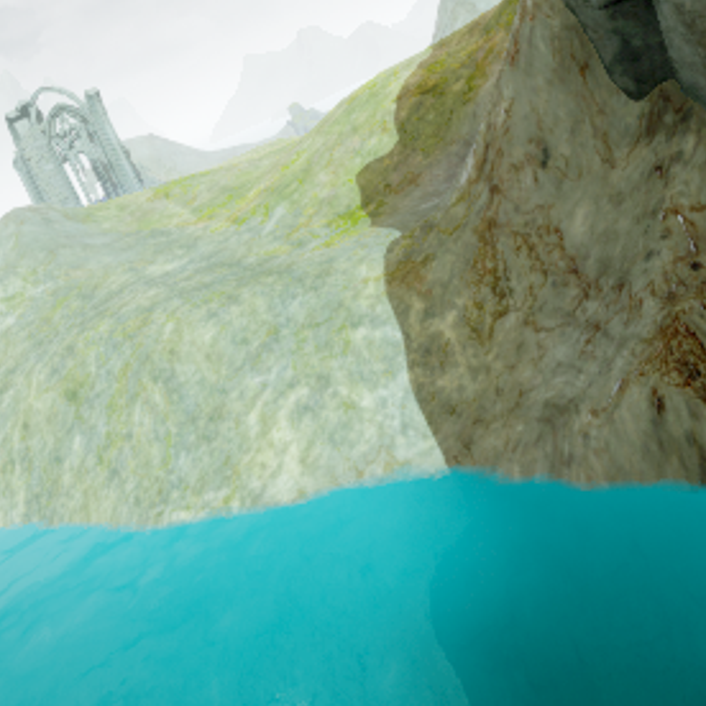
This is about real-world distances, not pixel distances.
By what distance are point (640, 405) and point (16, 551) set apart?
696 inches

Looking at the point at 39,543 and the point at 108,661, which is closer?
the point at 108,661

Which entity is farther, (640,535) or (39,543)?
(39,543)

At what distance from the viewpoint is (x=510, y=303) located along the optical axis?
17.9 m

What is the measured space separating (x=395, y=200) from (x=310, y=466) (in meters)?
10.3

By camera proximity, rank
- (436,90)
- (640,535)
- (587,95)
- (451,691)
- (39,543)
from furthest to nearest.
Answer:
(436,90)
(39,543)
(587,95)
(451,691)
(640,535)

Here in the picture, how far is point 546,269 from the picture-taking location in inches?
686

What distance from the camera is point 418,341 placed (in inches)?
744

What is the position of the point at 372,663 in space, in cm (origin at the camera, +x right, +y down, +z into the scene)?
(25, 539, 1634)

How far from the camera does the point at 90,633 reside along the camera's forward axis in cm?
2020

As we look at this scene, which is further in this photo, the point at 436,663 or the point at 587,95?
the point at 587,95

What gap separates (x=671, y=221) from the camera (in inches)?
588

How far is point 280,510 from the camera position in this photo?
18.6 meters

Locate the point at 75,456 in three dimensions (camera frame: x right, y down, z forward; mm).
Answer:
(-7814, 2707, 23301)

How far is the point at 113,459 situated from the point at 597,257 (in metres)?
13.4

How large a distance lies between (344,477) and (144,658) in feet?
18.9

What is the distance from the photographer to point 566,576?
50.2ft

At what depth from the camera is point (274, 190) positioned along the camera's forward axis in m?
31.2

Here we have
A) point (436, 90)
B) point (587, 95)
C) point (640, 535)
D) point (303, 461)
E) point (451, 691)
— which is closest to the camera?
point (640, 535)

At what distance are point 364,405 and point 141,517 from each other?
6292 mm

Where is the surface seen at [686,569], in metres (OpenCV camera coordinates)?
(5.10, 3.14, 14.10)

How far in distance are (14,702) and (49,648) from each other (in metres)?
1.26

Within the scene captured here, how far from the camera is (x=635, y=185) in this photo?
16.1 meters
